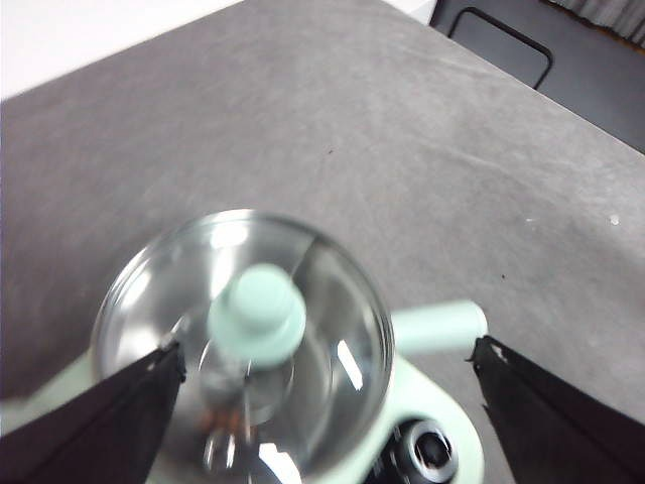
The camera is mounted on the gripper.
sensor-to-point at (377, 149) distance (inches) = 23
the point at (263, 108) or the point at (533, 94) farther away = point at (533, 94)
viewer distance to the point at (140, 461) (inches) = 4
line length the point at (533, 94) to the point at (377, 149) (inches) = 13
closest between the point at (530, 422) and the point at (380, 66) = point at (530, 422)
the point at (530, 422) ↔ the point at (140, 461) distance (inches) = 3
